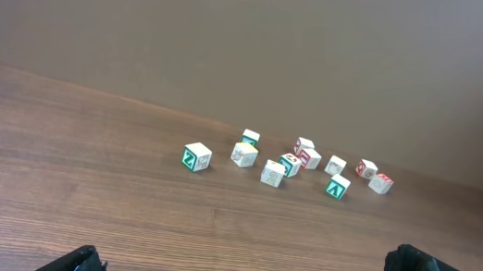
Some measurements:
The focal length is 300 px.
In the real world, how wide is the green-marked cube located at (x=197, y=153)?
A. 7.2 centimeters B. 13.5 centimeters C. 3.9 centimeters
C
